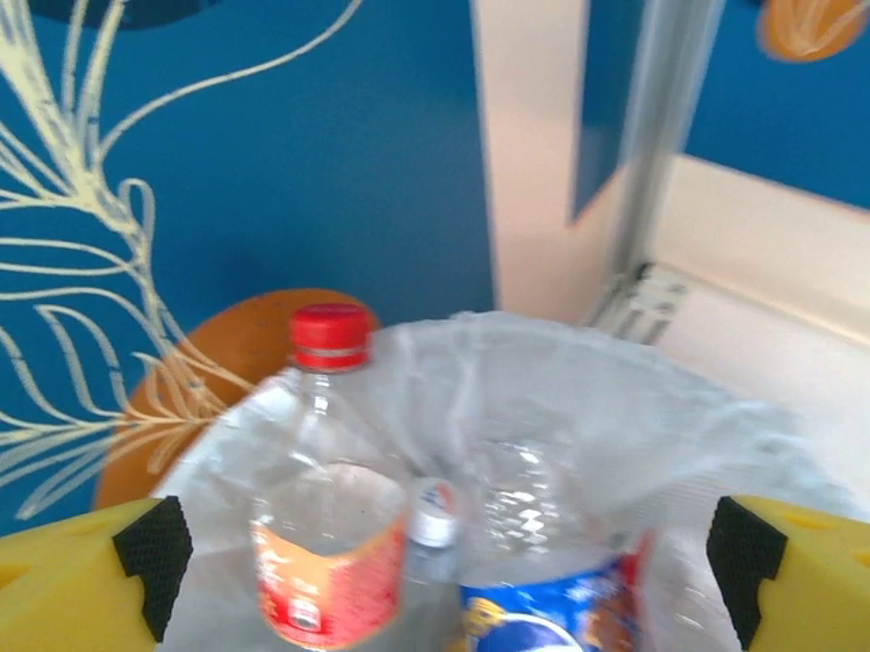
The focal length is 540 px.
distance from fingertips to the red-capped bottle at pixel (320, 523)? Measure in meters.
~0.139 meters.

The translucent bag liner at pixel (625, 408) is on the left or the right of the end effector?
Right.

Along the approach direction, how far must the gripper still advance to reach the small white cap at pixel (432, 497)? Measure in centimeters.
~13.7 centimeters.

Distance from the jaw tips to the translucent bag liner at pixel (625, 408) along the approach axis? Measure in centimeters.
~11.9 centimeters.

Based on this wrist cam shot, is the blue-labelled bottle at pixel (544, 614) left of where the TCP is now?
No.

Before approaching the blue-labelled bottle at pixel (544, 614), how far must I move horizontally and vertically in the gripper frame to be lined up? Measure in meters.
Right: 0.043 meters, down: 0.133 meters.

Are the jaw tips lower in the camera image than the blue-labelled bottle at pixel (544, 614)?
No.

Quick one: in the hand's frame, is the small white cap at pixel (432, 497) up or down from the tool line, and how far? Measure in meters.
Down: 0.125 meters.

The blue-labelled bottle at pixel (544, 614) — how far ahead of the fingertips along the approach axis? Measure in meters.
~0.079 meters.

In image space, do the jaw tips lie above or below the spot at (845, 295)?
Below.

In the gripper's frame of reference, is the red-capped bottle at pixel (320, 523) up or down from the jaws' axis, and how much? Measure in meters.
Down: 0.094 meters.

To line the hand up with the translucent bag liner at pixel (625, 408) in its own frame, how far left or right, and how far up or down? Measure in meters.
Right: 0.078 meters, down: 0.057 meters.

